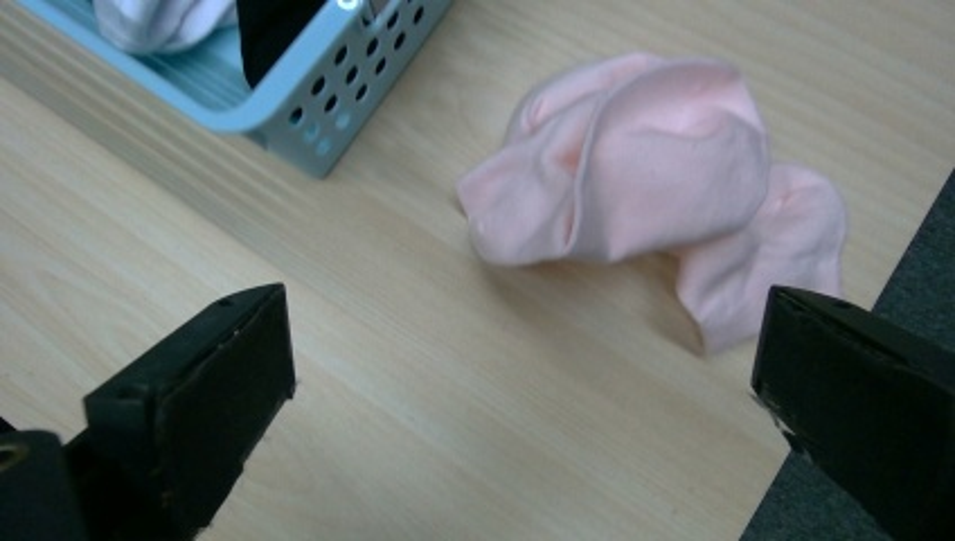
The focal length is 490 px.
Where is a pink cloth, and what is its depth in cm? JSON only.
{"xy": [631, 172], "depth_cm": 17.6}
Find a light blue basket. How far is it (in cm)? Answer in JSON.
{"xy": [302, 113], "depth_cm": 19.0}
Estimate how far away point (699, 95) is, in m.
0.187
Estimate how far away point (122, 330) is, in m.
0.237
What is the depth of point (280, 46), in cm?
22.7
